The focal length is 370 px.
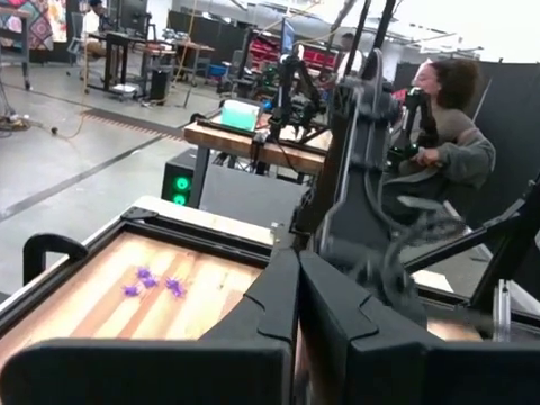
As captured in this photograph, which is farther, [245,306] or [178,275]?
[178,275]

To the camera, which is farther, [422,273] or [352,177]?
[422,273]

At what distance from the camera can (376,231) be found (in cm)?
33.3

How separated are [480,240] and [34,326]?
722mm

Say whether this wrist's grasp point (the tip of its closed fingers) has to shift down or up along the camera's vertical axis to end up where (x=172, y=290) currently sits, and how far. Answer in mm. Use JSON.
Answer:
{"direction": "down", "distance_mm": 127}

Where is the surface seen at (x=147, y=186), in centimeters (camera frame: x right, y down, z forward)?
(-102.3, -13.7, 304.5)

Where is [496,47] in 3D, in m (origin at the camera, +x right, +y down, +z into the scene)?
(2.773, -1.893, 4.442)

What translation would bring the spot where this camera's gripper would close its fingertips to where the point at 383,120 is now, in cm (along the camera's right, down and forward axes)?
(11.3, -10.8, 28.6)

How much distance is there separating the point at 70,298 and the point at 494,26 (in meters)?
5.398

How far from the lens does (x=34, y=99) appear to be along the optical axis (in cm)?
461.9

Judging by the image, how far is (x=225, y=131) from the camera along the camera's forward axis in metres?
1.825

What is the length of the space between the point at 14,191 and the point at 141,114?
9.156 ft

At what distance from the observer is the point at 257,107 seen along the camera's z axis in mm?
2130

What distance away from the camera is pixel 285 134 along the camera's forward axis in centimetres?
197.8

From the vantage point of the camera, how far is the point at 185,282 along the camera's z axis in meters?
0.630

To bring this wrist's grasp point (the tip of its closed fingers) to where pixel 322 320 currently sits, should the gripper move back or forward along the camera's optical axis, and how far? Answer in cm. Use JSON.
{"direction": "back", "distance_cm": 3.4}

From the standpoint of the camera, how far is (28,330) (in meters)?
0.465

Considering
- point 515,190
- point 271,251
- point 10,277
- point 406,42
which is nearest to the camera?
point 271,251

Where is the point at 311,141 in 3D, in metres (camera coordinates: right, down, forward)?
(0.217, -0.325, 1.940)

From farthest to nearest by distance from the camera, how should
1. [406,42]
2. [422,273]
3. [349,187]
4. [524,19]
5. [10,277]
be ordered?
[406,42]
[524,19]
[10,277]
[422,273]
[349,187]

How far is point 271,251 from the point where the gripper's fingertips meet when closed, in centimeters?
66.1

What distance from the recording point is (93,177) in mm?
2973

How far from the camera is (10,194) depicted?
2.445 meters

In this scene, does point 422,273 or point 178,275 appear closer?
point 178,275

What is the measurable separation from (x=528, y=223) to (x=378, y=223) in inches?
17.92

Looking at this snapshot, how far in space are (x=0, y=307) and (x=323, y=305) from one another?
1.824 ft

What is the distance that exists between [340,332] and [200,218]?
0.799 m
